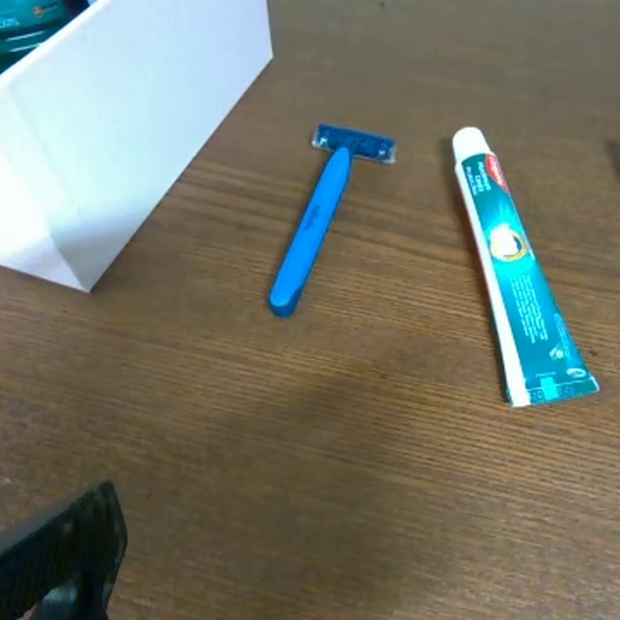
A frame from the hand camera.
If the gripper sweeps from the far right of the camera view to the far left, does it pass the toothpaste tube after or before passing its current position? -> Before.
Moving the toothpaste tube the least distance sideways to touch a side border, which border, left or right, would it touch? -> Right.
